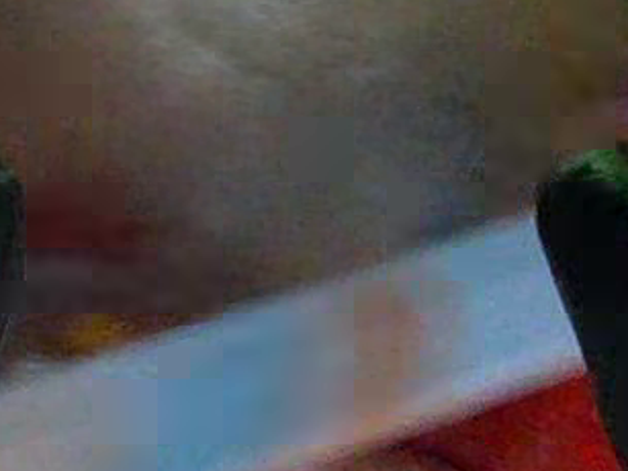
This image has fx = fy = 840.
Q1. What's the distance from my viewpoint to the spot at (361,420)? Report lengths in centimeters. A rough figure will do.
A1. Roughly 17 centimeters from the viewpoint.

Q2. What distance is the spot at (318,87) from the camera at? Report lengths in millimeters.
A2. It's about 317 millimeters away.

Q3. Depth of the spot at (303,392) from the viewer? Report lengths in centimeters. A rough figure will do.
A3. Depth: 17 centimeters.

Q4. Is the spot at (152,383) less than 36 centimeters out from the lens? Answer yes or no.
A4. Yes

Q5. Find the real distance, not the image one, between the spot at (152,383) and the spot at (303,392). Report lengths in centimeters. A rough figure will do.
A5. approx 3 centimeters

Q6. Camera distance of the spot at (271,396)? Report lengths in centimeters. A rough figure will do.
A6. Estimated at 17 centimeters.

